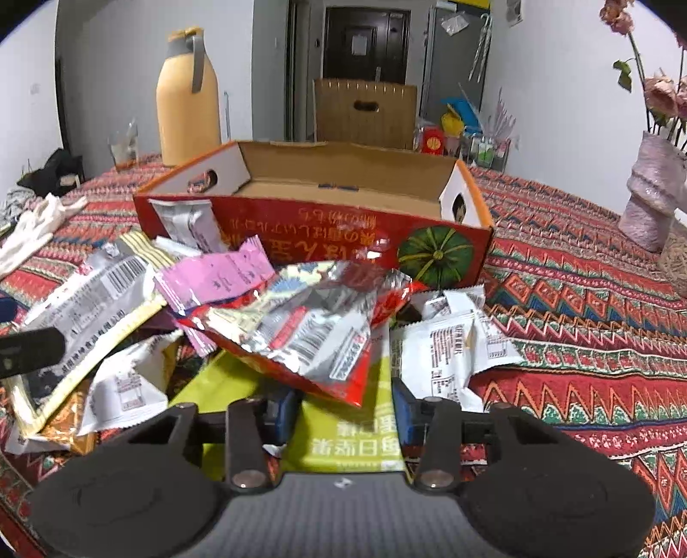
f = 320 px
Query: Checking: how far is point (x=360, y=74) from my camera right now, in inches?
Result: 145.4 inches
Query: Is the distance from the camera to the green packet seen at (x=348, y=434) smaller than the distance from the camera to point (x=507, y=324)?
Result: yep
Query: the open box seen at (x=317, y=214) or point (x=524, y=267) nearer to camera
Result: the open box seen at (x=317, y=214)
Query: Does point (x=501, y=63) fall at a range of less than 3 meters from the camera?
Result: yep
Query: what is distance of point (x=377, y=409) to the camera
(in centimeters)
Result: 13.4 centimeters
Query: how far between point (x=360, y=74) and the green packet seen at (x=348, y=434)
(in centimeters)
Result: 497.3 centimeters
